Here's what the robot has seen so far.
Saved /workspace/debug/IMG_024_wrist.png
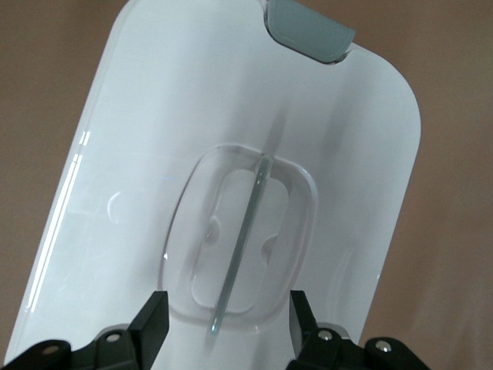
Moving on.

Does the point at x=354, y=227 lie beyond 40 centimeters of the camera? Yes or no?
No.
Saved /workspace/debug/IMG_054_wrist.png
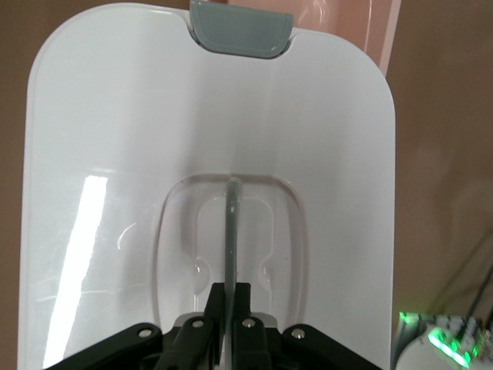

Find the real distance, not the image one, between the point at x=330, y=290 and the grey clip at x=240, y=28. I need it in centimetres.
17.7 centimeters.
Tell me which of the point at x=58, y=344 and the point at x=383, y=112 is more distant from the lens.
The point at x=383, y=112.
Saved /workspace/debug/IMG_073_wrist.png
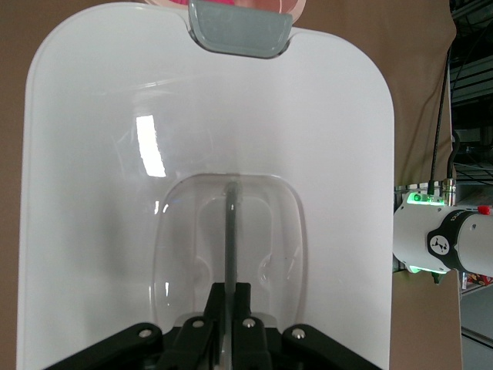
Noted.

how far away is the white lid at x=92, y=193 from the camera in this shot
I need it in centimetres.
17.1 centimeters.
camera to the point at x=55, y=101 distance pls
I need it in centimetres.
16.2 centimeters.
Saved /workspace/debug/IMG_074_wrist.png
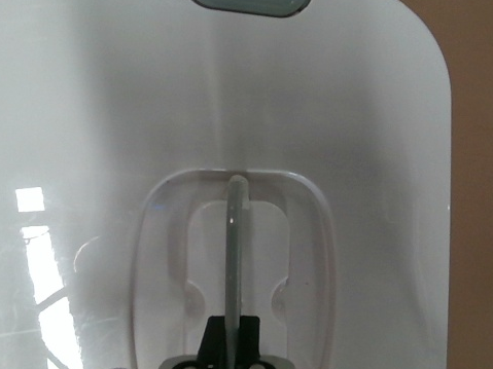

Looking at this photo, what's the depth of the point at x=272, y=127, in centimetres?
19.8 centimeters.
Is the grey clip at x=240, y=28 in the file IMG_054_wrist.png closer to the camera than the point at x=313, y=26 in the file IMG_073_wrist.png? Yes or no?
Yes.
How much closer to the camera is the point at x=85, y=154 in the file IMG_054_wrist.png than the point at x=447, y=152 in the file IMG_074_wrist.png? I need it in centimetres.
3.4 centimeters.
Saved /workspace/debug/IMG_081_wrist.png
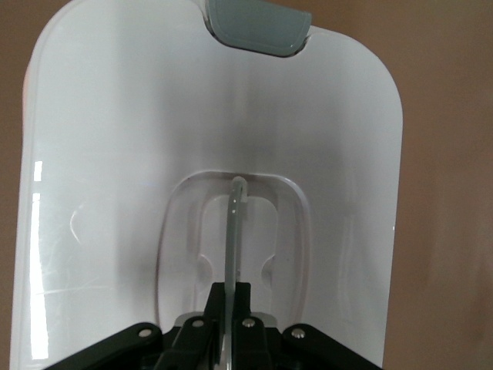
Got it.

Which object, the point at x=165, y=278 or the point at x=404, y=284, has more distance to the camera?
The point at x=404, y=284.
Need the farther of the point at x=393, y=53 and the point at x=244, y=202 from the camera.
The point at x=393, y=53.
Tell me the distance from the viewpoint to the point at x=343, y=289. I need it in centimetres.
20.6 centimeters.
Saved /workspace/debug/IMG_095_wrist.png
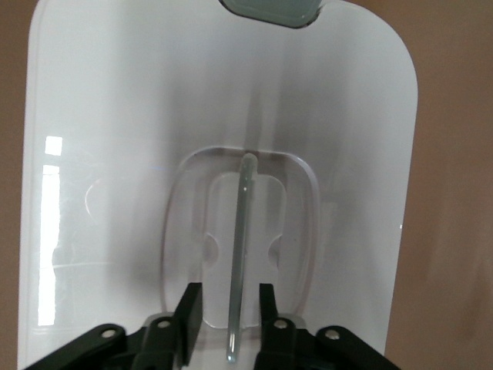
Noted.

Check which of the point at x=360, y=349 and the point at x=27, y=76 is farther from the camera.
The point at x=27, y=76.
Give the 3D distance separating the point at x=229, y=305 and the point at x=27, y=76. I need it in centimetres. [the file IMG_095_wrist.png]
17.3 centimeters.
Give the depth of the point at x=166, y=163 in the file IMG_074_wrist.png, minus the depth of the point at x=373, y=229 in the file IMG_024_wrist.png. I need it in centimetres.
-4.4 centimeters.
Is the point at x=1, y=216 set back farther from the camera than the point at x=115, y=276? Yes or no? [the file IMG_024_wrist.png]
Yes.
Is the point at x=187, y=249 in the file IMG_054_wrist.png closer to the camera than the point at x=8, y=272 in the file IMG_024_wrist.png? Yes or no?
Yes.
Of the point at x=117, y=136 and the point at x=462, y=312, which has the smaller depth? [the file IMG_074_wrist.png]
The point at x=117, y=136.
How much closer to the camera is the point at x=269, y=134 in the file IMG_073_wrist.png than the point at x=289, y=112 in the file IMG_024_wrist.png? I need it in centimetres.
3.2 centimeters.
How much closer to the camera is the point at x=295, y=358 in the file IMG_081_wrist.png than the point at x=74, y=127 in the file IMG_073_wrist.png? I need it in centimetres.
6.3 centimeters.
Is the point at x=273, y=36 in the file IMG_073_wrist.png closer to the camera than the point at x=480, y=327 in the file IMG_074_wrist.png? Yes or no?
Yes.
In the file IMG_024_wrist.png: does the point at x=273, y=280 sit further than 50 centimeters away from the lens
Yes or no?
No.
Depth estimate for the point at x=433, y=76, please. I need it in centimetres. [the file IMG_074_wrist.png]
19.9 centimeters.
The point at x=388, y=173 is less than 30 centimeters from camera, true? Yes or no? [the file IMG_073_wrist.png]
Yes.
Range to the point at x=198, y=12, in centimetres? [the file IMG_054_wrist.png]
17.0 centimeters.
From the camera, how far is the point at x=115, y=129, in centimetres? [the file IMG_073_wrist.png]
17.4 centimeters.
